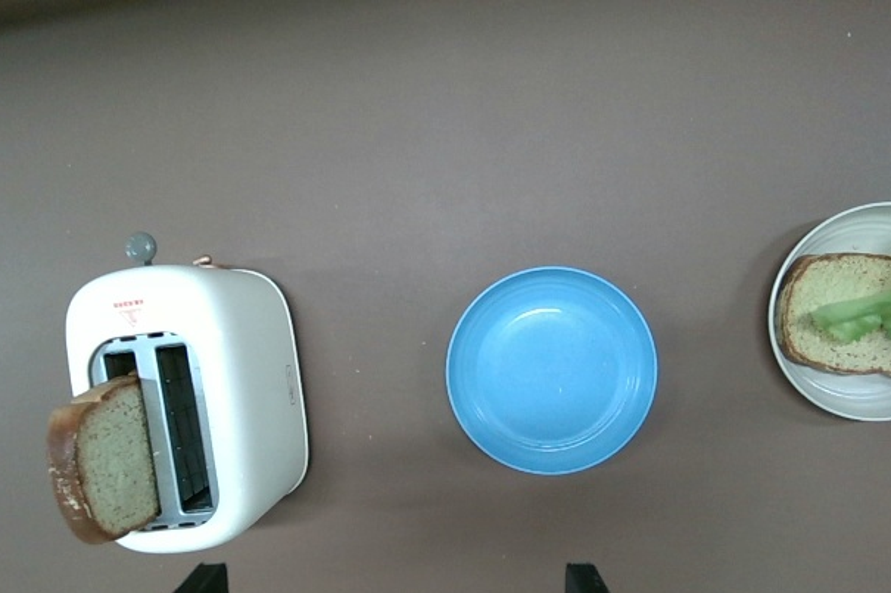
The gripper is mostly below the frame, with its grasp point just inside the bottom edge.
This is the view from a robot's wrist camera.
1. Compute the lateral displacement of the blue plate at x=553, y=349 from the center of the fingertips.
Compared with the fingertips, the blue plate sits off to the side by 12.4 centimeters to the right.
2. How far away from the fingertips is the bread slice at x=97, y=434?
The gap between the jaw tips and the bread slice at x=97, y=434 is about 30.1 centimeters.
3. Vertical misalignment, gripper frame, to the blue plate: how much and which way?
According to the wrist camera, the blue plate sits relative to the claw's center line at 3.8 centimeters up.
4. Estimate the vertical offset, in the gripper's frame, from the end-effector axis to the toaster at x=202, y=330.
The up/down offset of the toaster at x=202, y=330 from the tool axis, in the gripper frame, is 6.1 centimeters up.
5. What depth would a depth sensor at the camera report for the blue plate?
In camera coordinates, the blue plate has a depth of 55.1 centimeters.
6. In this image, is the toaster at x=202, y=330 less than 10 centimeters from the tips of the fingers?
nope
